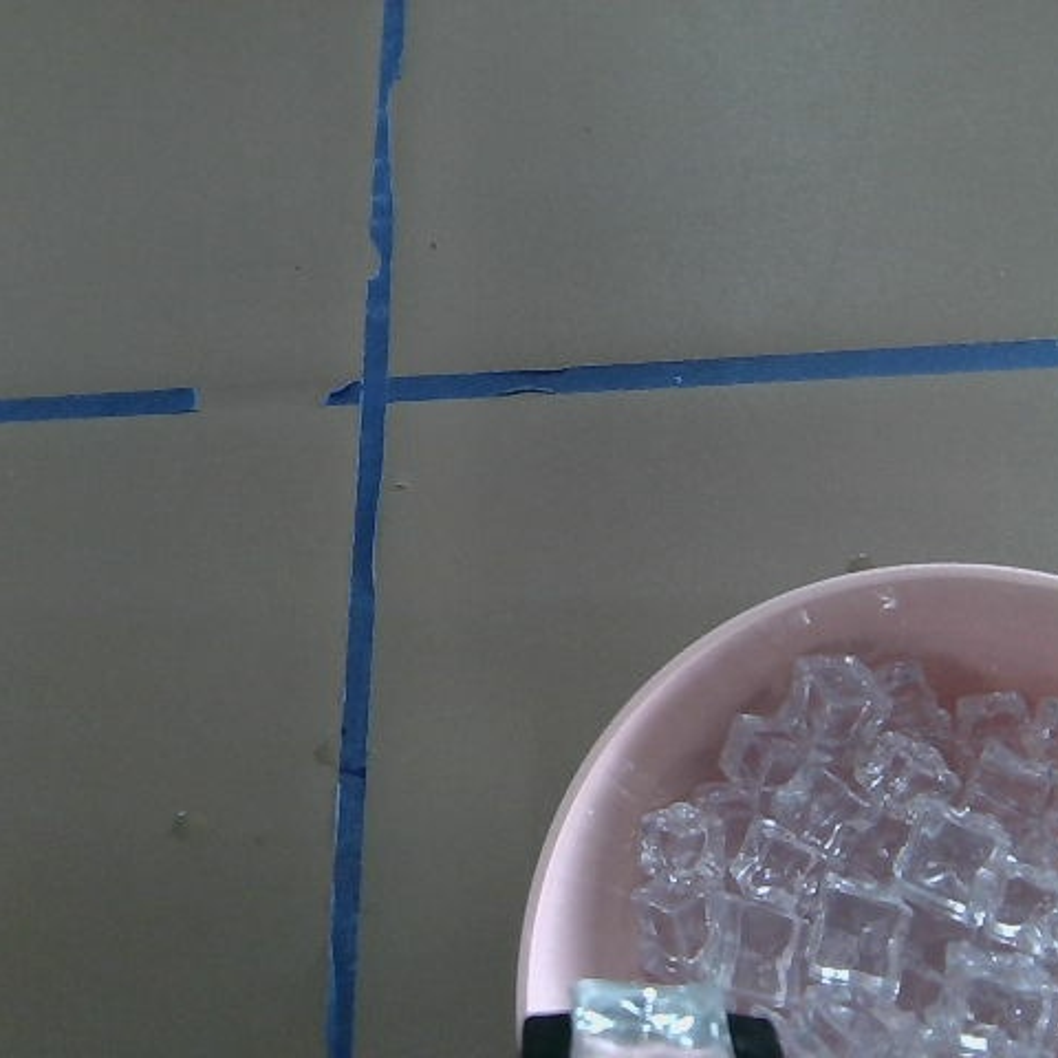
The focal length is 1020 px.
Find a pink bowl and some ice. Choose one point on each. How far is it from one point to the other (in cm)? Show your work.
Pink bowl: pixel (988, 627), depth ≈ 26.7 cm
Ice: pixel (860, 924), depth ≈ 27.7 cm
Offset across the image ≈ 8.7 cm
Depth offset = 27.7 - 26.7 = 1.0 cm
Total distance = sqrt(offset across the image^2 + depth offset^2) = sqrt(8.7^2 + 1.0^2) = 8.8 cm
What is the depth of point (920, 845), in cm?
27.9
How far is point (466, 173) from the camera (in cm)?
40.1
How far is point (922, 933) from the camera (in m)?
0.274
